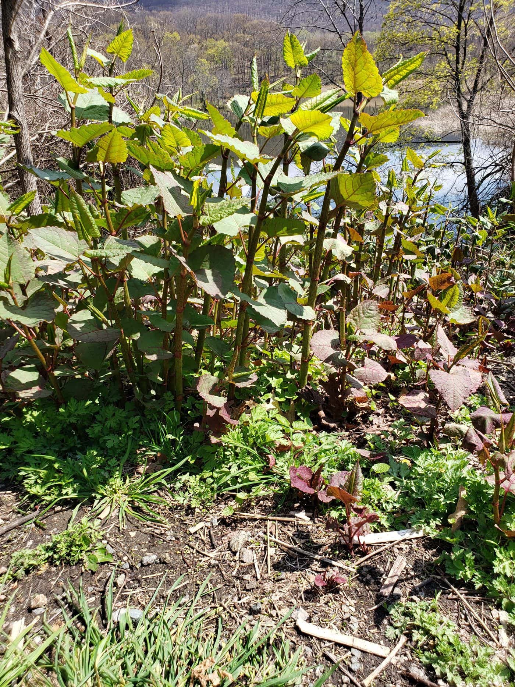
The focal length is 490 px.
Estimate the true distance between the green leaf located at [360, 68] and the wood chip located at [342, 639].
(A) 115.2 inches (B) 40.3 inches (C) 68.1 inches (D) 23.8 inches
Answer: (B) 40.3 inches
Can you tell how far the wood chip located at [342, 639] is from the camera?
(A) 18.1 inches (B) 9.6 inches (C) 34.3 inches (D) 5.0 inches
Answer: (C) 34.3 inches
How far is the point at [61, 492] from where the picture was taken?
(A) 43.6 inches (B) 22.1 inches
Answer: (A) 43.6 inches
